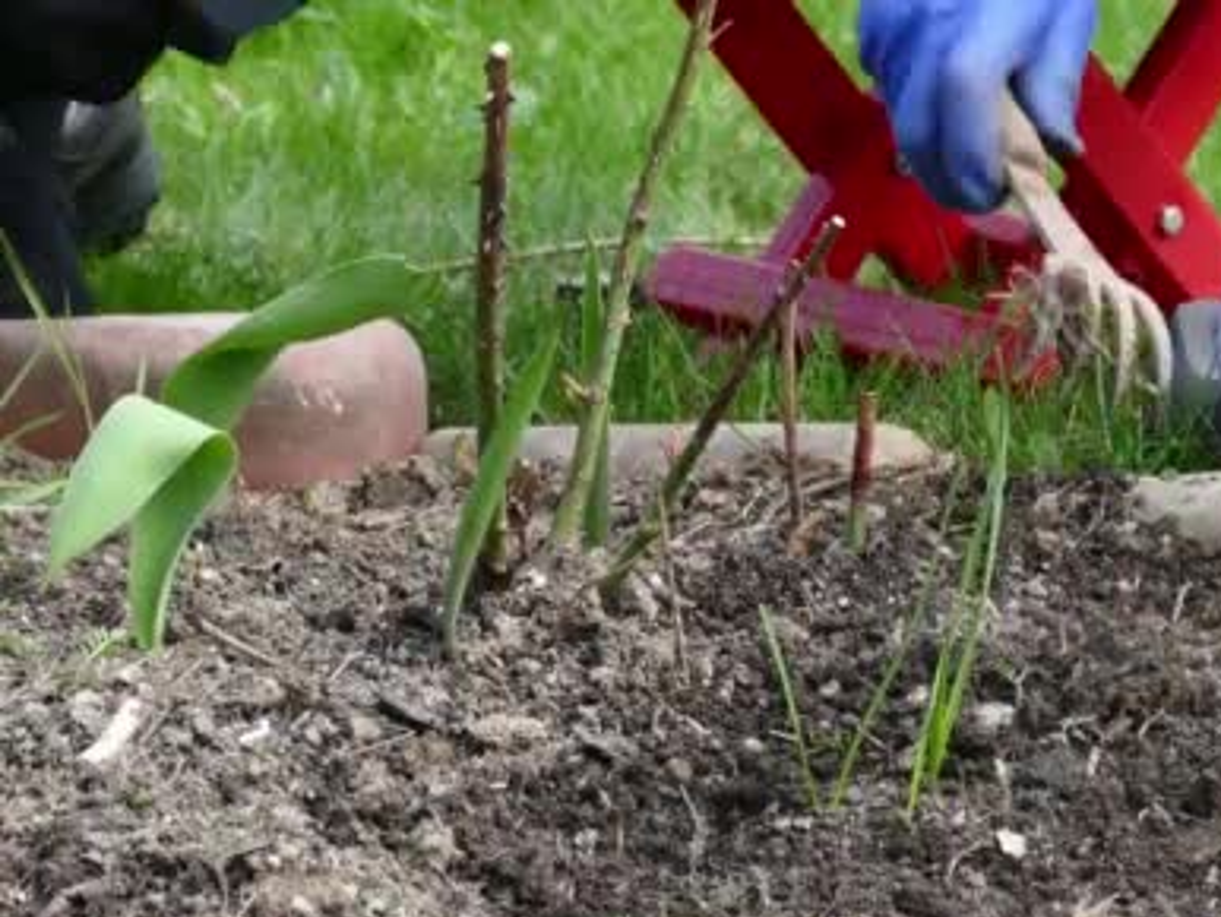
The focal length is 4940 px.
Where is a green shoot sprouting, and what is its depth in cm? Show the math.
Location: (969, 618)
Edge pixels: (912, 814), (1007, 406)
Apparent size = sqrt((1007 - 912)^2 + (814 - 406)^2) = 419 px
Physical size ≈ 16.2 cm
Distance from the camera = focal length * physical size / apparent size = 4940 * 16.2 / 419 = 191.0 cm
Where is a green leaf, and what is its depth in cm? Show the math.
Location: (491, 488)
Edge pixels: (441, 633), (551, 346)
Apparent size = sqrt((551 - 441)^2 + (633 - 346)^2) = 307 px
Physical size ≈ 11.1 cm
Distance from the camera = focal length * physical size / apparent size = 4940 * 11.1 / 307 = 178.6 cm
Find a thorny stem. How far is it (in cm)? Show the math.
Location: (488, 276)
Edge pixels: (488, 567), (501, 42)
Apparent size = sqrt((501 - 488)^2 + (567 - 42)^2) = 525 px
Physical size ≈ 19.2 cm
Distance from the camera = focal length * physical size / apparent size = 4940 * 19.2 / 525 = 180.7 cm
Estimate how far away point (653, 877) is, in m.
1.774
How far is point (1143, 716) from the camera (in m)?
1.901
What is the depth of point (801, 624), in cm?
198.0
